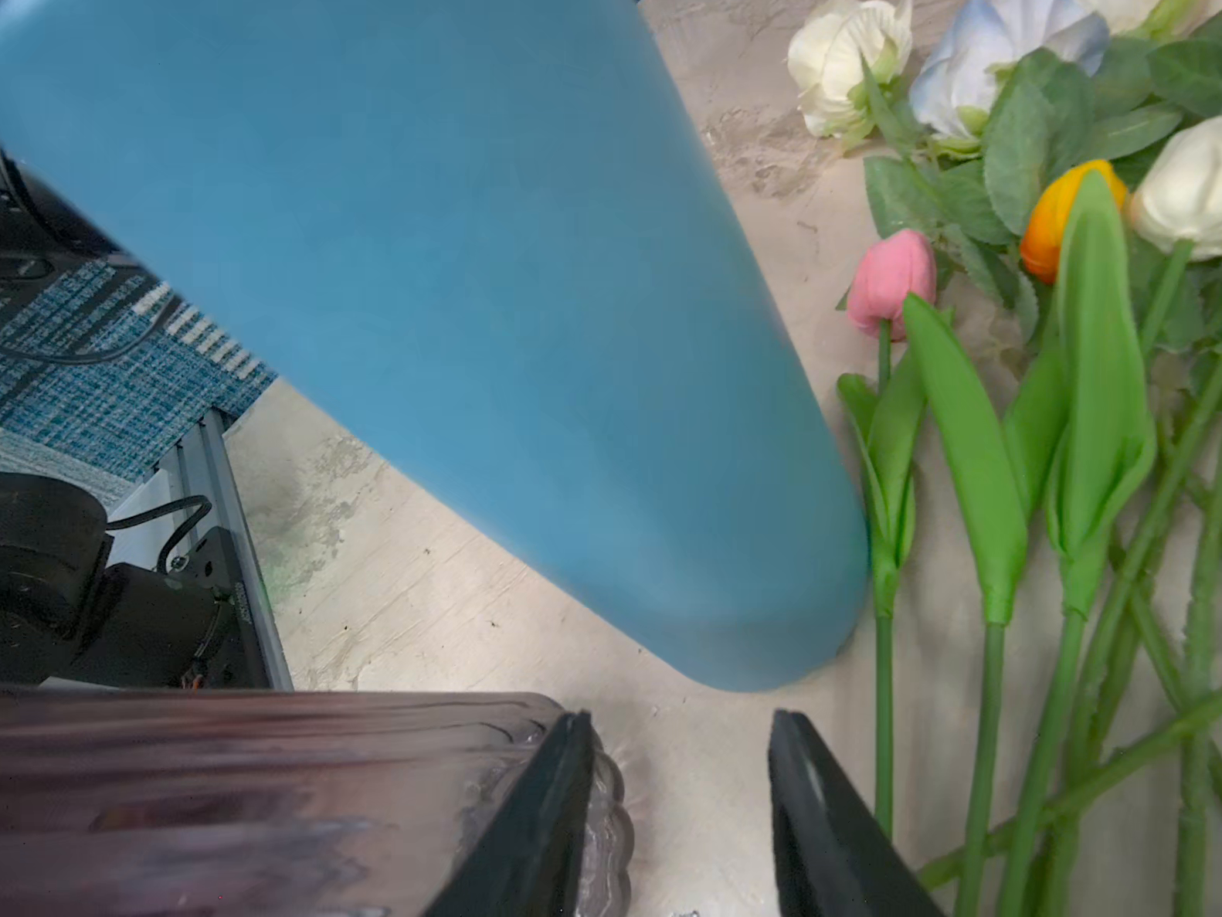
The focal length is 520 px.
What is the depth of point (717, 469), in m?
0.108
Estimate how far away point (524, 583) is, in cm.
27.5
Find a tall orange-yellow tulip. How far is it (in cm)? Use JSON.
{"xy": [1040, 219], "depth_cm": 20.3}
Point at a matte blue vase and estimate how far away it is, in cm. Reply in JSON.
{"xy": [412, 178], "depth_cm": 5.9}
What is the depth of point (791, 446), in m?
0.126
